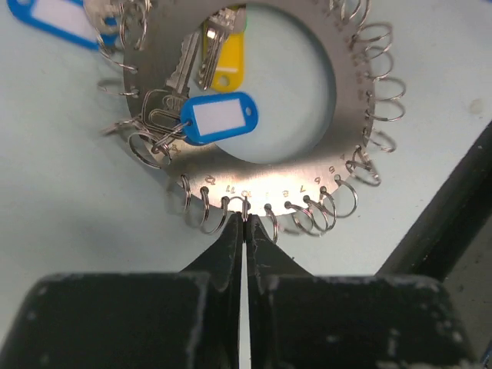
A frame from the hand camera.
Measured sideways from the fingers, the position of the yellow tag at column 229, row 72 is 0.008 metres left.
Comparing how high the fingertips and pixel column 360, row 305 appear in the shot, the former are higher.
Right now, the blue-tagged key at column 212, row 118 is 0.054 metres from the gripper tips.
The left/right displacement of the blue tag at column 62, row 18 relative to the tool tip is 0.088 metres left.
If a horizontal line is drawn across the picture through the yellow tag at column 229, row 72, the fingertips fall below it.
